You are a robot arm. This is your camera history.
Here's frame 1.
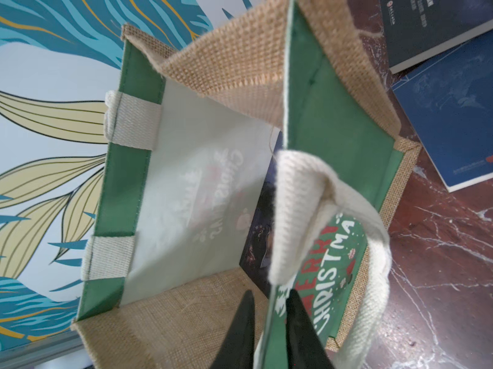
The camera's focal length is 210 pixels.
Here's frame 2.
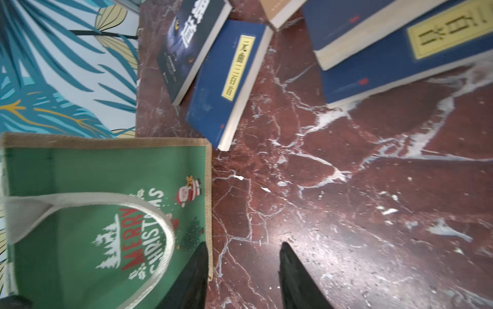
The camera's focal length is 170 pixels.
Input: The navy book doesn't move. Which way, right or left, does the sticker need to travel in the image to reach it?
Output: Left.
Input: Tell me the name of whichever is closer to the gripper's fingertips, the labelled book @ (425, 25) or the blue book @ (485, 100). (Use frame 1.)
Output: The blue book.
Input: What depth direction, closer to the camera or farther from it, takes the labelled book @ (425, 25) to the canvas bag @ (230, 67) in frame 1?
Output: Closer.
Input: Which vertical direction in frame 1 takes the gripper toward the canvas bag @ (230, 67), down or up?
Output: Up.
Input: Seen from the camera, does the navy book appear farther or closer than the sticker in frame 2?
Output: Farther.
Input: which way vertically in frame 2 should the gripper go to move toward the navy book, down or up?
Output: Up.
